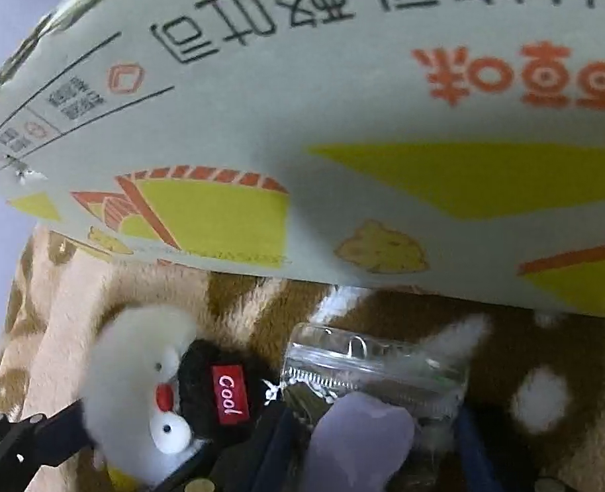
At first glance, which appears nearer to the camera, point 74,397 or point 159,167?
point 159,167

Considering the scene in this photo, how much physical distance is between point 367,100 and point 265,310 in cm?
10.7

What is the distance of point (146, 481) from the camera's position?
0.359 feet

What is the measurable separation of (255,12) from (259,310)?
11.8cm

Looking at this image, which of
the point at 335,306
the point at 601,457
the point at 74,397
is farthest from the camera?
the point at 74,397

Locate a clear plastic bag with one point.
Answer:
(376, 384)

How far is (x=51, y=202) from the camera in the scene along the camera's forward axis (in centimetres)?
13.4

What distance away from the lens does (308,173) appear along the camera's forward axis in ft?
0.241

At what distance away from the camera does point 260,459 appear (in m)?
0.083

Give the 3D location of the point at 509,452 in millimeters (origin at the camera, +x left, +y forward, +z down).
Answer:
(-46, 75, 46)

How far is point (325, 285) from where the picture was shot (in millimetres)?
141

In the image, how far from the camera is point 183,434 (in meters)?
0.111

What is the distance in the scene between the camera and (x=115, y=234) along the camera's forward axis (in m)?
0.150

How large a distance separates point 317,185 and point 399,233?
0.83 inches

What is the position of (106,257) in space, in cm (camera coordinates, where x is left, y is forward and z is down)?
(10.4, 19.7, 0.3)

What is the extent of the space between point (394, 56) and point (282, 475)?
9.1cm

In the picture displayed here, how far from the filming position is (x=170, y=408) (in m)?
0.112

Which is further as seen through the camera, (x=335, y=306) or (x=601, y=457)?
(x=335, y=306)
